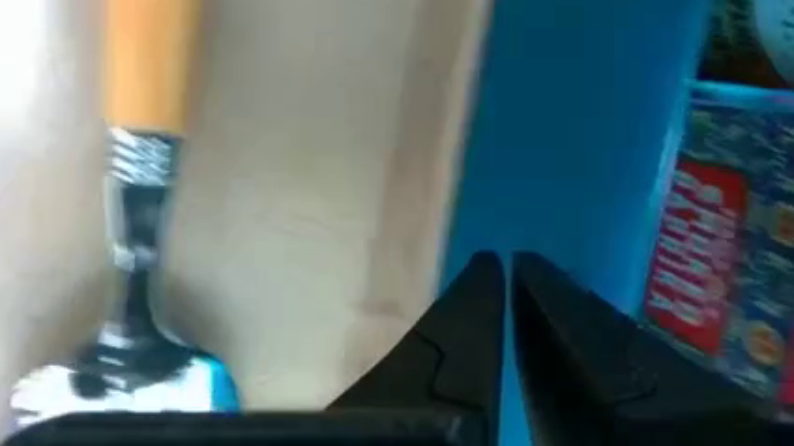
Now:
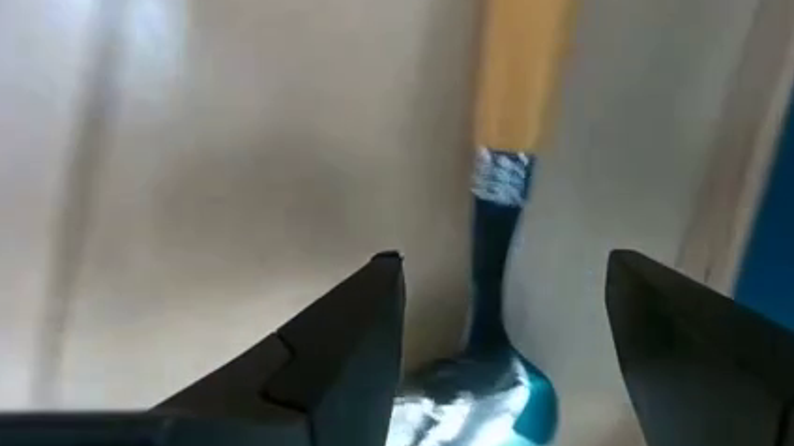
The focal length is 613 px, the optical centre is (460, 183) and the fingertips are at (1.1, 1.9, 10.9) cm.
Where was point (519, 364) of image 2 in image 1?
[181, 345]
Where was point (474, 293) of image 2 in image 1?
[119, 275]
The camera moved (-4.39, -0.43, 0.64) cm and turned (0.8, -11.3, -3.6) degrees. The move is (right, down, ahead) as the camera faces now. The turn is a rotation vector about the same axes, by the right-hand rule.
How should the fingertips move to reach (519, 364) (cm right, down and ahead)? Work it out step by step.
Match in image 1: (181, 345)
Lens distortion: small
With the camera's turn undone = (181, 345) rotated by (-0.8, 11.3, 3.6) degrees = (307, 330)
Disparity in x = 307 − 519 = -212 px
Pixels from centre = 307 − 460 = -153 px
Depth = (focal length × move right − pixels from centre × move ahead) ÷ disparity = (613 × (-4.39) − (-153) × 0.64) ÷ (-212) = (-2691.07 − (-97.92)) ÷ (-212) = -2593.15 ÷ (-212) = 12.2 cm
Right of the camera = (x − centre x) × depth ÷ focal length = (519 − 460) × 12.2 ÷ 613 = 1.2 cm
Down from the camera = (y − centre y) × depth ÷ focal length = (364 − 183) × 12.2 ÷ 613 = 3.6 cm
Offset = (right, down, depth) − fingertips = (1.2, 3.6, 12.2) − (1.1, 1.9, 10.9) = (0.1, 1.7, 1.3) cm
Is that point where the fingertips would close? no
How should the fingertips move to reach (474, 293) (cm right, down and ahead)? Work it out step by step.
Match in image 1: (119, 275)
Lens distortion: small
With the camera's turn undone = (119, 275) rotated by (-0.8, 11.3, 3.6) degrees = (258, 260)
Disparity in x = 258 − 474 = -216 px
Pixels from centre = 258 − 460 = -202 px
Depth = (focal length × move right − pixels from centre × move ahead) ÷ disparity = (613 × (-4.39) − (-202) × 0.64) ÷ (-216) = (-2691.07 − (-129.28)) ÷ (-216) = -2561.79 ÷ (-216) = 11.9 cm
Right of the camera = (x − centre x) × depth ÷ focal length = (474 − 460) × 11.9 ÷ 613 = 0.3 cm
Down from the camera = (y − centre y) × depth ÷ focal length = (293 − 183) × 11.9 ÷ 613 = 2.1 cm
Offset = (right, down, depth) − fingertips = (0.3, 2.1, 11.9) − (1.1, 1.9, 10.9) = (-0.8, 0.2, 1.0) cm
Is that point where the fingertips would close? maybe
